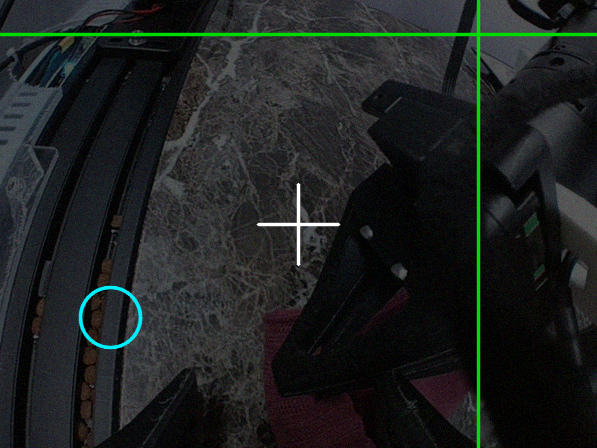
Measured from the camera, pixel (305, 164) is one hundred eighty-nine millimetres away.
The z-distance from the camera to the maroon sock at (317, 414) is one hundred three millimetres.
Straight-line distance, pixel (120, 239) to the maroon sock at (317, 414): one hundred fourteen millimetres.
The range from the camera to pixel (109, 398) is one hundred two millimetres.
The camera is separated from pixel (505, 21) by four hundred seventeen millimetres.
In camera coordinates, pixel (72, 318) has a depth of one hundred twelve millimetres.
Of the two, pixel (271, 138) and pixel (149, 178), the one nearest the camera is pixel (149, 178).
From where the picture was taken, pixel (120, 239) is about one hundred thirty-five millimetres away.
